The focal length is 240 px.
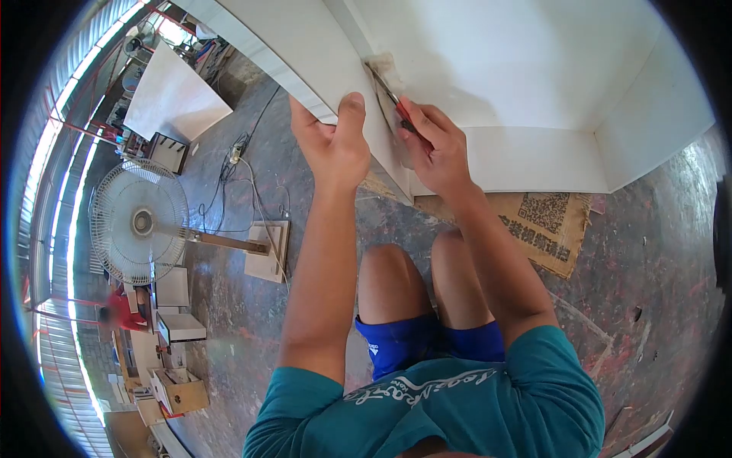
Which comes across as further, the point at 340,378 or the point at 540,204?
the point at 540,204

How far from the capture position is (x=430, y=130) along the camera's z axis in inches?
10.63

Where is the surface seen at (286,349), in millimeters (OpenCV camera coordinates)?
(-128, 171, 303)

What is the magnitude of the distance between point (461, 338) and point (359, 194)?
2.417 feet

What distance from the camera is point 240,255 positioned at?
1322mm

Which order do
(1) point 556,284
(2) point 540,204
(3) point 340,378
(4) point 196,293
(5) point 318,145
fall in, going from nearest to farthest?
1. (5) point 318,145
2. (3) point 340,378
3. (2) point 540,204
4. (1) point 556,284
5. (4) point 196,293

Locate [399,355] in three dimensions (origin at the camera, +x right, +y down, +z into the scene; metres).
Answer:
(0.061, 0.286, 0.498)

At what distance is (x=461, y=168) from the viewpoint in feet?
0.937

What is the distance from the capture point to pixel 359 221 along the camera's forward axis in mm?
993

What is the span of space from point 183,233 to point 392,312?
797mm

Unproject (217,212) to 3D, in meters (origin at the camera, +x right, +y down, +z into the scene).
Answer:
(-1.191, -0.166, 1.516)

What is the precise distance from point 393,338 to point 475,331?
0.194 m

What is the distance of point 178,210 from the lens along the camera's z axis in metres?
0.630

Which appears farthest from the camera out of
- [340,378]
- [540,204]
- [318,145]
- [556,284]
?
[556,284]

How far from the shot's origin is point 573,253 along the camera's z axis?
332 millimetres

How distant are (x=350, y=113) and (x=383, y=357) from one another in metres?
0.526

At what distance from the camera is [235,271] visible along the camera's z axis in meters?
1.323

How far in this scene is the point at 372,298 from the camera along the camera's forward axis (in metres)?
0.525

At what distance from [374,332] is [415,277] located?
0.547 ft

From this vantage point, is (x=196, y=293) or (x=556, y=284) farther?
(x=196, y=293)

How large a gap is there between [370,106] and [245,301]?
1.374 metres

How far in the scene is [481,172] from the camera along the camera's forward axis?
1.368ft

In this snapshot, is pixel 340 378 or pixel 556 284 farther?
pixel 556 284
